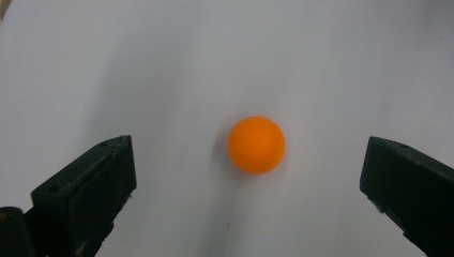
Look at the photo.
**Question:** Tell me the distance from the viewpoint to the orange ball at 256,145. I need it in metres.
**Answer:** ~0.150 m

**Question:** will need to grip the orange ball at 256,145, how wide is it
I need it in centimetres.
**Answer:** ~3.9 cm

